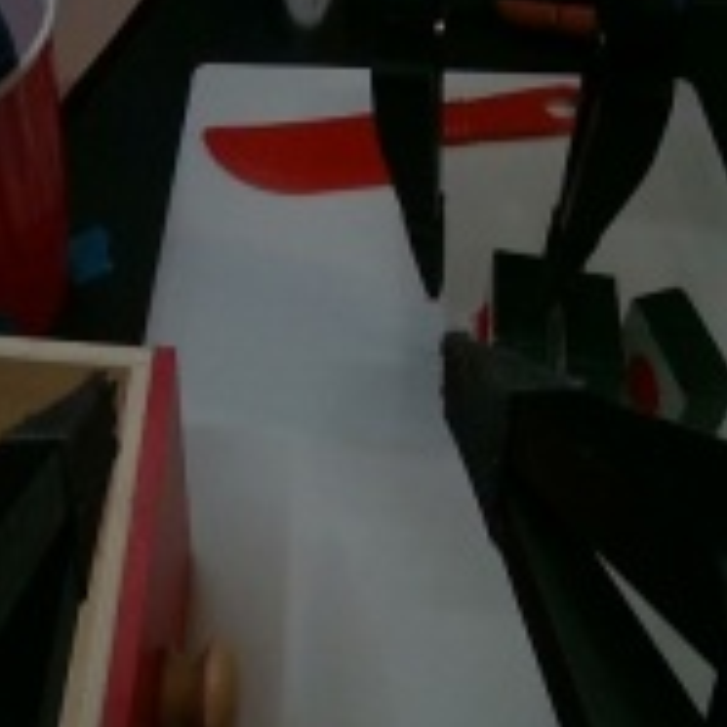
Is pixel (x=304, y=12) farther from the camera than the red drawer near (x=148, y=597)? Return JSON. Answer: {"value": true}
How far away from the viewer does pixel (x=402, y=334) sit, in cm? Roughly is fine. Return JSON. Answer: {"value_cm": 32}
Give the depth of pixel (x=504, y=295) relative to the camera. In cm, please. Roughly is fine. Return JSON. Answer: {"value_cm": 28}
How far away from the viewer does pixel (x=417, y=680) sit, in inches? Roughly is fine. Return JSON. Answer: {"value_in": 10}
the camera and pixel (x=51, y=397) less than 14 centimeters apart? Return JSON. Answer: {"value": false}
